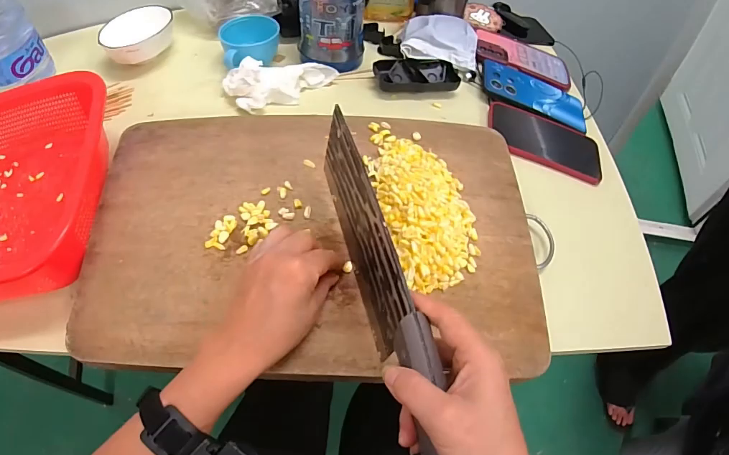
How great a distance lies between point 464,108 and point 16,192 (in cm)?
58.2

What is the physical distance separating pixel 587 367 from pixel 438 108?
102.1cm

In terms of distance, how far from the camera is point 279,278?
0.309 metres

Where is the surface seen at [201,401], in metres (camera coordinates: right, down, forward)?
(-0.111, 0.121, 0.274)

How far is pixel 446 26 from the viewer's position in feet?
1.998

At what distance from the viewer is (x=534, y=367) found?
1.194 feet

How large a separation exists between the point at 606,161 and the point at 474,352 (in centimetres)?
45.2

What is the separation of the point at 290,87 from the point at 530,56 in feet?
1.299

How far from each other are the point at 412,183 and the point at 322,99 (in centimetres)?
19.6

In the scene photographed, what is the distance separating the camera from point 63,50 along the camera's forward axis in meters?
0.609

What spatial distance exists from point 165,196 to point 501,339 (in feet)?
1.148

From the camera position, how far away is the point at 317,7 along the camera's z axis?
0.491 metres

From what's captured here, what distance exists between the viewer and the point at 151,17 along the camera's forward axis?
536 millimetres

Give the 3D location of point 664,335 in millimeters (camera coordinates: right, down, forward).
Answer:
(377, 105, 439)

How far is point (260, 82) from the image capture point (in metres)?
0.519

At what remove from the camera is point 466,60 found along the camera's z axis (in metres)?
0.599

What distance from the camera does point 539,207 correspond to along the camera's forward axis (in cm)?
48.1

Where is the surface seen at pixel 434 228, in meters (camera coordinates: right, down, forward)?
(0.064, 0.000, 0.402)
